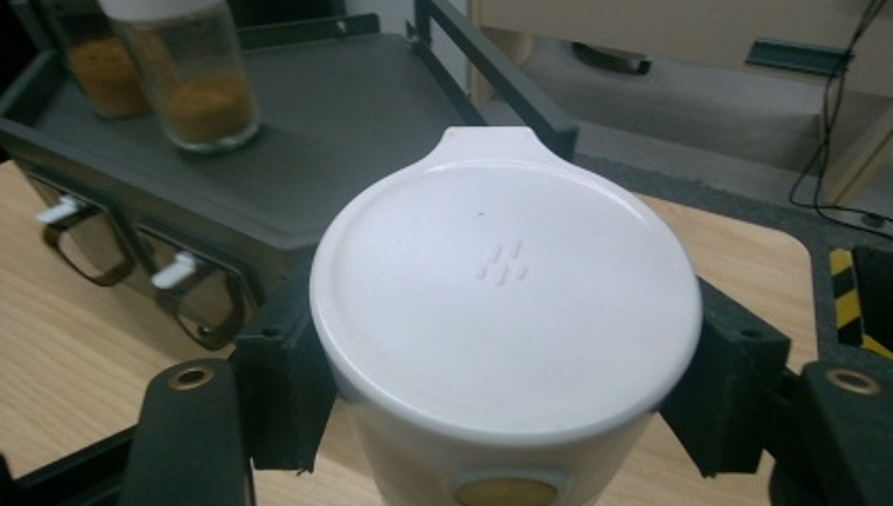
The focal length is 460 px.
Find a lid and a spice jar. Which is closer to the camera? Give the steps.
Lid: pixel (506, 296), depth ≈ 7.0 cm
Spice jar: pixel (177, 32), depth ≈ 24.6 cm
Comparison: 7.0 < 24.6
Answer: lid
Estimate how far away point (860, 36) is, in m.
1.134
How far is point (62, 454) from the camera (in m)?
0.294
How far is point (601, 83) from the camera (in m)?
2.014
